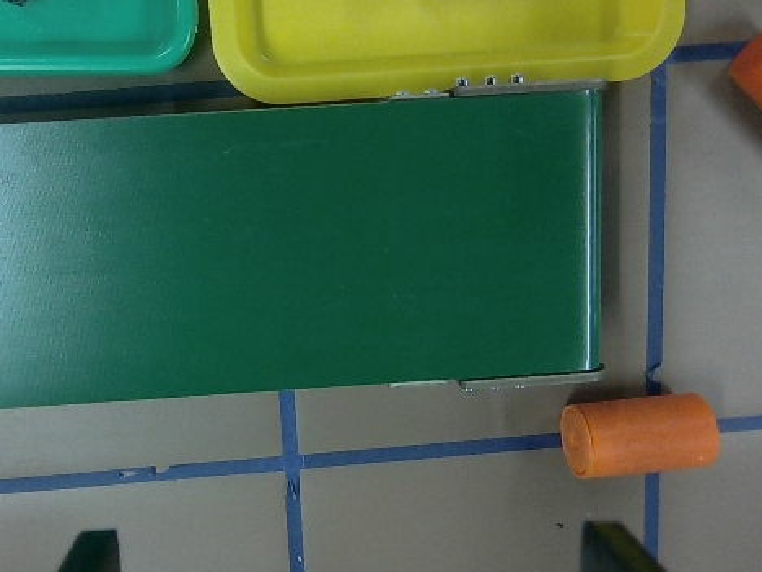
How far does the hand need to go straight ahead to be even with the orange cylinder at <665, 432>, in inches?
11.5 in
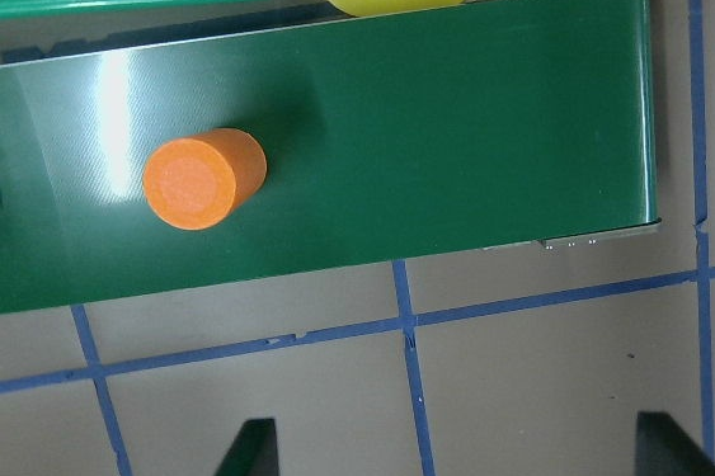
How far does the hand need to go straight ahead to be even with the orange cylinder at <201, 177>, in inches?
5.1 in
